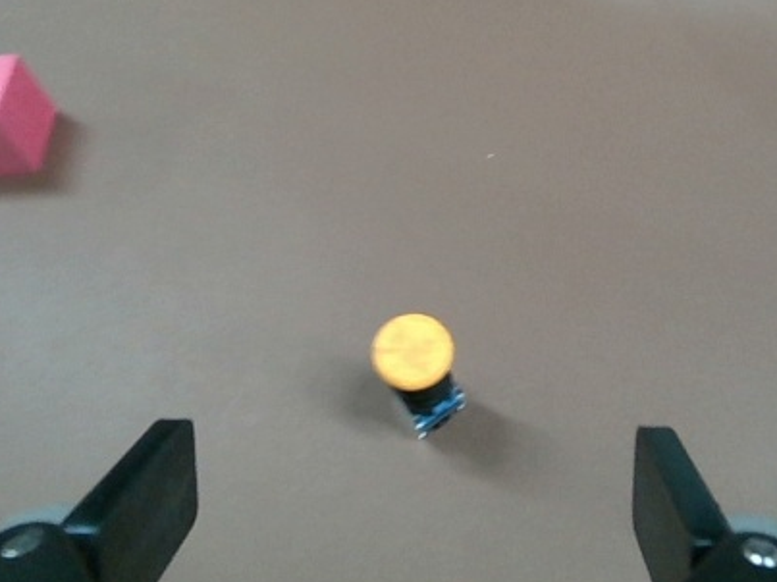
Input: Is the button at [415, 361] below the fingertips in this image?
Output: no
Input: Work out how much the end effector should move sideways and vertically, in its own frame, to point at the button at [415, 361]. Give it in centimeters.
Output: left by 1.2 centimetres; down by 3.4 centimetres
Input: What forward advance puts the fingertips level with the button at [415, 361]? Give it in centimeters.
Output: 17.6 centimetres
